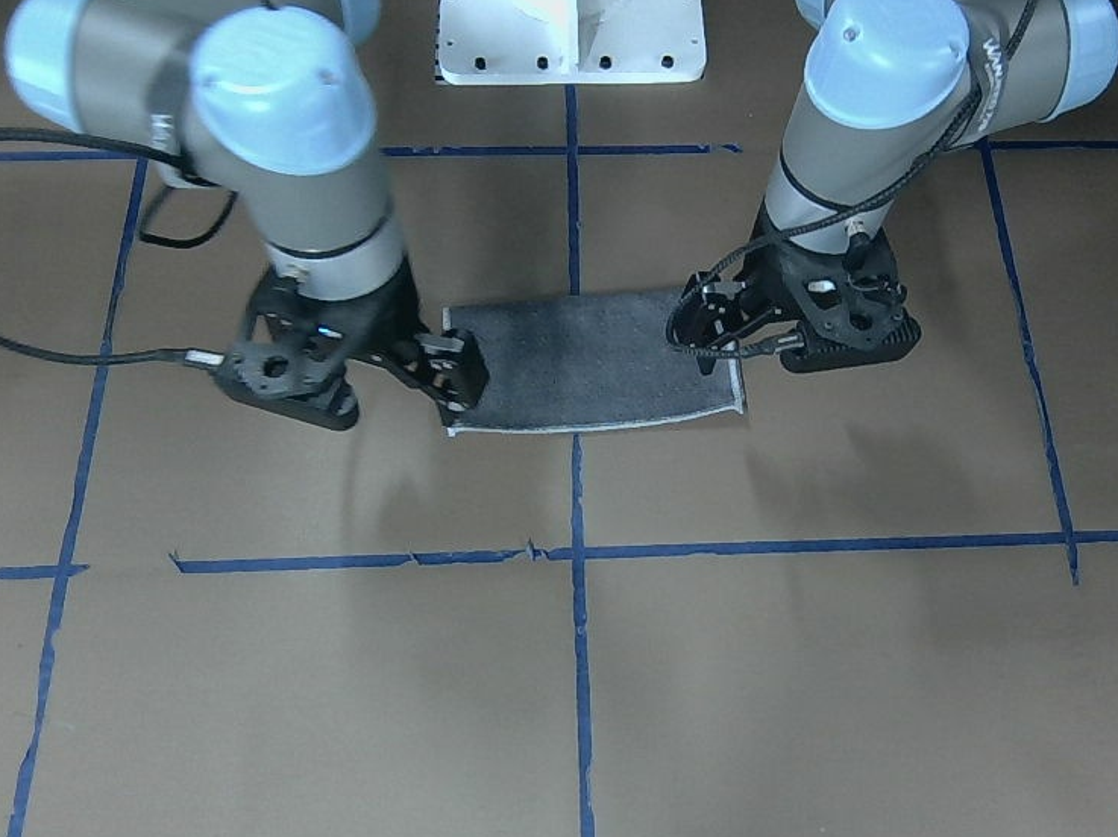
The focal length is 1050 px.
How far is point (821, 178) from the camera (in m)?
0.593
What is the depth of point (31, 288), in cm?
91.3
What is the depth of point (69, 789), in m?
0.749
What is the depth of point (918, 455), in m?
0.881
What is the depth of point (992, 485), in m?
0.876
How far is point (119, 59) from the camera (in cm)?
51.3
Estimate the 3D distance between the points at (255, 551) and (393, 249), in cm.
33.9
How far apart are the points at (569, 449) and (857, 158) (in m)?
0.390
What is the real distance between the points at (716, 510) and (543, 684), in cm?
19.5
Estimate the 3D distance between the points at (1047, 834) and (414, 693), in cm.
47.4
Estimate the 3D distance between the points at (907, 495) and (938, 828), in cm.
25.8
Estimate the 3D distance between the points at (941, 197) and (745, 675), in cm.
49.8
